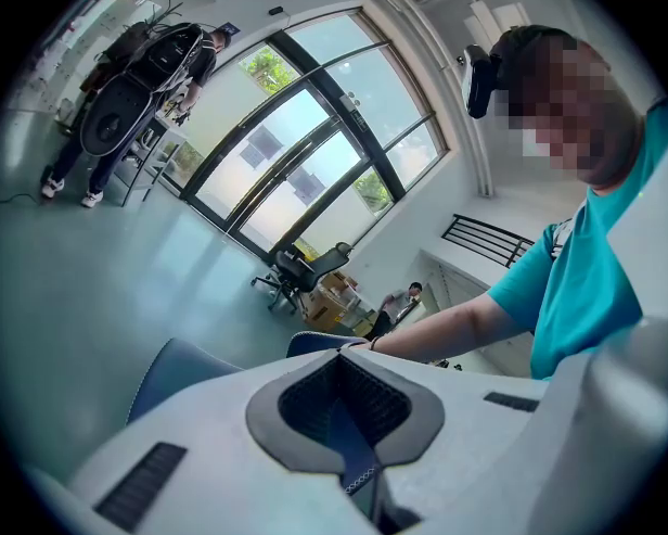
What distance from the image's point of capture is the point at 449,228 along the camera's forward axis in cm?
333.6

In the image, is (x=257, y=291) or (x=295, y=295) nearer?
(x=257, y=291)

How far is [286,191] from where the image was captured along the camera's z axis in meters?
2.32

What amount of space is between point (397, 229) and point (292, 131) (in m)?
2.42

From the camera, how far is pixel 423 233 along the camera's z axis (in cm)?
324.9

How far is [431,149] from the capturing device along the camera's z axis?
2.82m

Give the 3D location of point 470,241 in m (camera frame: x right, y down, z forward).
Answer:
(2.879, -0.562, 2.868)

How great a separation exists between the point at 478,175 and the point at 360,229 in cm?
337.0

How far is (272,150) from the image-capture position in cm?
197.4

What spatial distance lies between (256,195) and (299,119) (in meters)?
1.29

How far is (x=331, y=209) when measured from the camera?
8.815ft

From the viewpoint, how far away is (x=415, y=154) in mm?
2770

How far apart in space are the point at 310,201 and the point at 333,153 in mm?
850

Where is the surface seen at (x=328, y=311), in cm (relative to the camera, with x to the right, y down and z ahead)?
(-8.4, 62.2, 224.2)

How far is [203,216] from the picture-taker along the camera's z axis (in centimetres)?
198.1

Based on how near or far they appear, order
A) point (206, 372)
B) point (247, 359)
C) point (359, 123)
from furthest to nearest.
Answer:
1. point (359, 123)
2. point (247, 359)
3. point (206, 372)

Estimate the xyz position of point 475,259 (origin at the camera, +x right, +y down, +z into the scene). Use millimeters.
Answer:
(2644, -150, 2505)

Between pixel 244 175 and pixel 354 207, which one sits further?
pixel 354 207

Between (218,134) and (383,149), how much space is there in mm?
2607

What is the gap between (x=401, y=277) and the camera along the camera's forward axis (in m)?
3.59

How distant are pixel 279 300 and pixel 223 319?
969mm

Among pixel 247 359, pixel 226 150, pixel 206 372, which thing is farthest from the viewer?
pixel 226 150

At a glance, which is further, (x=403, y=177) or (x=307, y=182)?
(x=403, y=177)
